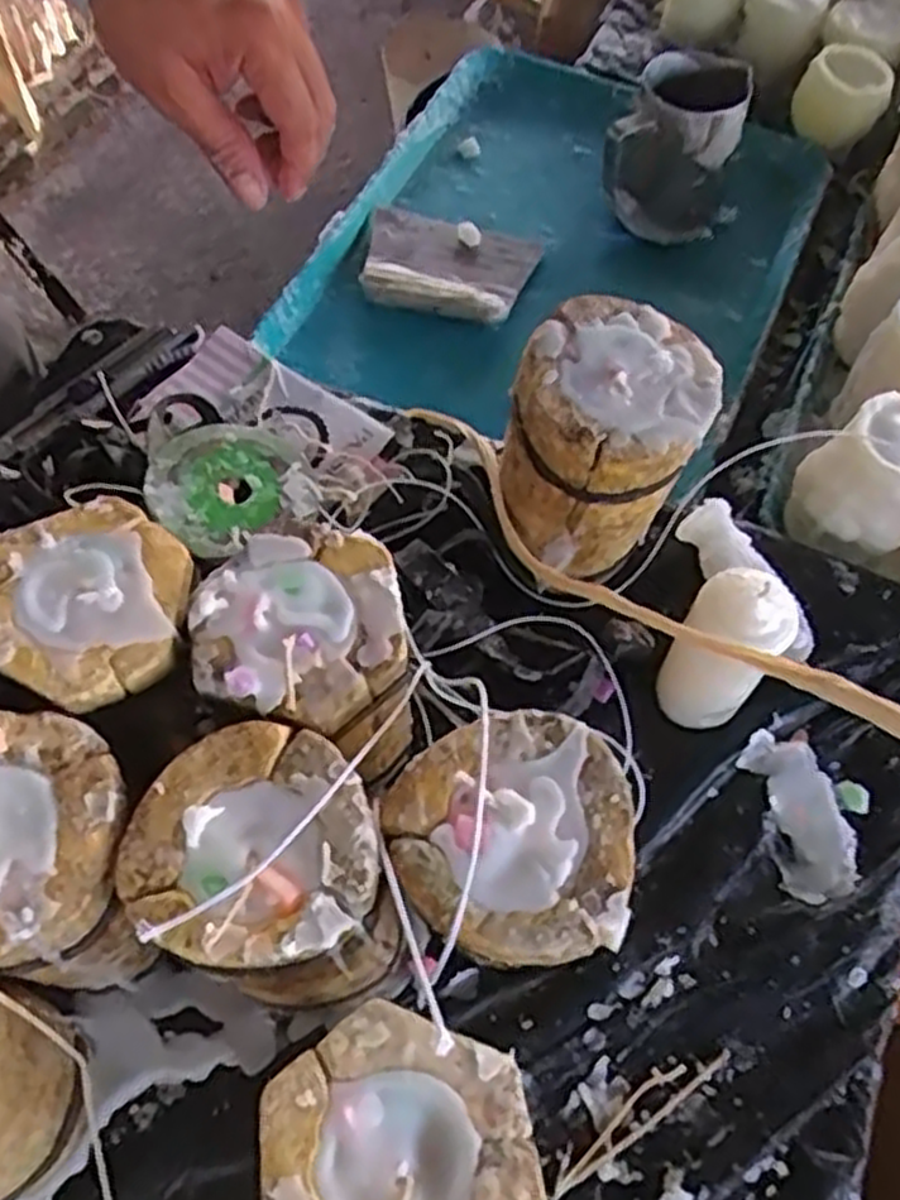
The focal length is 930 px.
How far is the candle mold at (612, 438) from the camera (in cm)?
47.4
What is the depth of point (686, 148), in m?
0.682
